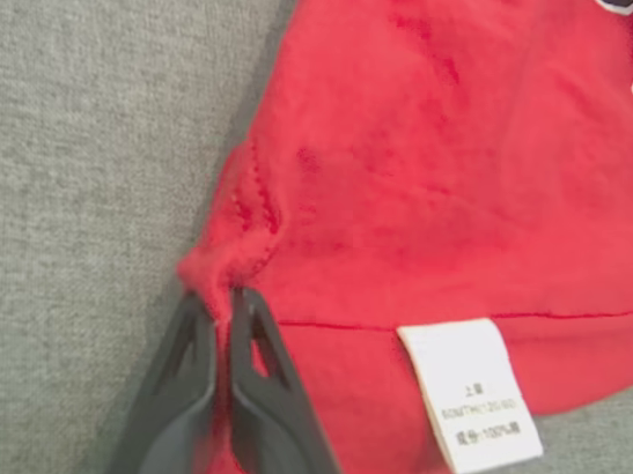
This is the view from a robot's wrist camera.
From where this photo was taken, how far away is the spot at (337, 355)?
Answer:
12.6 cm.
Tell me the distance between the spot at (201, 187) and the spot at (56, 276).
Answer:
3.9 cm.
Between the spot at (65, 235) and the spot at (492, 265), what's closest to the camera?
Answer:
The spot at (65, 235).
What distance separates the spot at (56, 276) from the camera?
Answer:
9.9 cm.
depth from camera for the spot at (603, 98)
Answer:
22.0 cm.
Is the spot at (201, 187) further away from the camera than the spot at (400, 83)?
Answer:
No.
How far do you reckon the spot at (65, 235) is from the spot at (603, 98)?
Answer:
19.3 cm.
